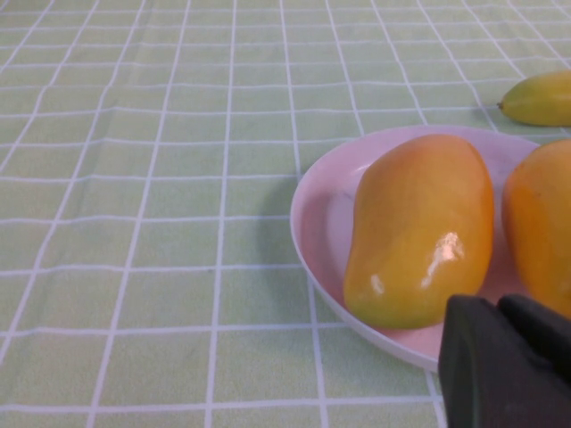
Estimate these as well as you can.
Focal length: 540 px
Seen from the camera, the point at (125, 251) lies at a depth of 30.4 centimeters.
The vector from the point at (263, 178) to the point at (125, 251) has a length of 10.2 centimeters.
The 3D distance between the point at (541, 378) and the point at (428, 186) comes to 17.6 centimeters.
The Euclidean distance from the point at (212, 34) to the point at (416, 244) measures 37.4 centimeters.
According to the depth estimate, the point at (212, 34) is 52.5 centimeters from the camera.
